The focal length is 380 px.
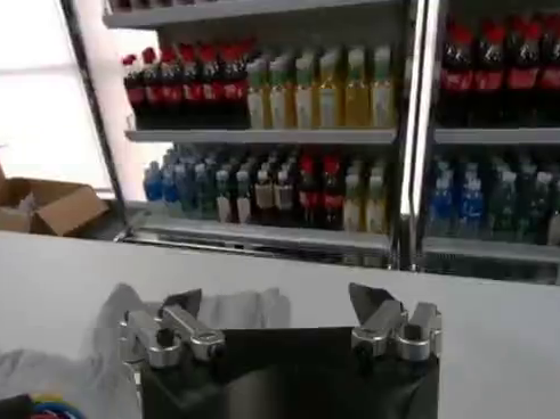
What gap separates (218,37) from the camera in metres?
1.384

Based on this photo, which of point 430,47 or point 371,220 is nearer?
point 430,47

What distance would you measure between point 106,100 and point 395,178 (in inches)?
63.89

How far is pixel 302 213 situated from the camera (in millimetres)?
1247

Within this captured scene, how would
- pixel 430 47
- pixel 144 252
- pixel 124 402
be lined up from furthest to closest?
pixel 430 47 > pixel 144 252 > pixel 124 402

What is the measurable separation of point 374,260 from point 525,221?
42.2cm

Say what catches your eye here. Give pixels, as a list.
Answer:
- sleeve (127,313)

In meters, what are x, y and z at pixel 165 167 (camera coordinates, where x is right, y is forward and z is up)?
(-0.416, 1.365, 0.151)

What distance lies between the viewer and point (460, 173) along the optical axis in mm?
1139

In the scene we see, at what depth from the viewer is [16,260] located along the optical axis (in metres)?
0.472

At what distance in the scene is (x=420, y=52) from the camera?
85.1 centimetres

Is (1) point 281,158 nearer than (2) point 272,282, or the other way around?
(2) point 272,282

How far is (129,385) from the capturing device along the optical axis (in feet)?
0.954

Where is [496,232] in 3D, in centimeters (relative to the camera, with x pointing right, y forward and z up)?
(61.7, 108.9, -6.7)

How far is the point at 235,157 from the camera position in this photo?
1380 mm

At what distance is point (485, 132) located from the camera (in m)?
0.959

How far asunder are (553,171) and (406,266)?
1.526ft

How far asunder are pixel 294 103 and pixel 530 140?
61.5 cm
